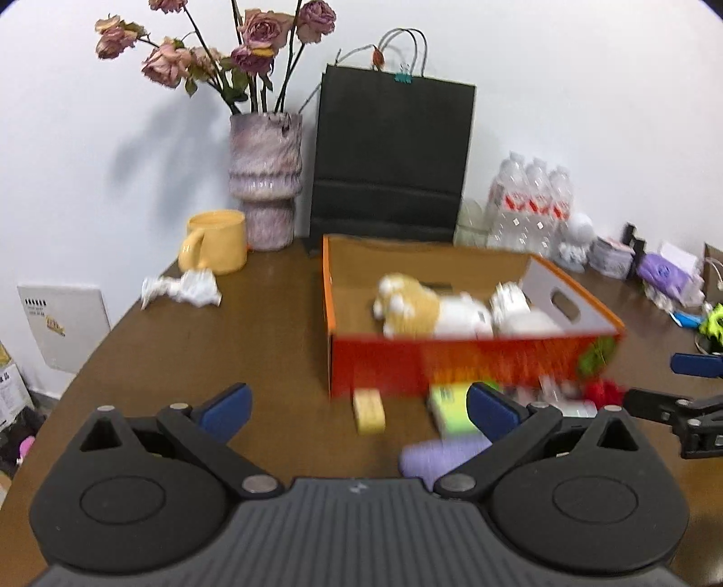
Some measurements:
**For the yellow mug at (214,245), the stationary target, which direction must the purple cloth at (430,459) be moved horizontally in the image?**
left

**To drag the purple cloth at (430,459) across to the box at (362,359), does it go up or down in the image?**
up

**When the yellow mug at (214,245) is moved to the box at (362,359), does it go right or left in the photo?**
right

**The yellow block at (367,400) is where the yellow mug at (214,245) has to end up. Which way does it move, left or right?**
right

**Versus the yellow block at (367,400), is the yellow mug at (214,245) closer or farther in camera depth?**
farther

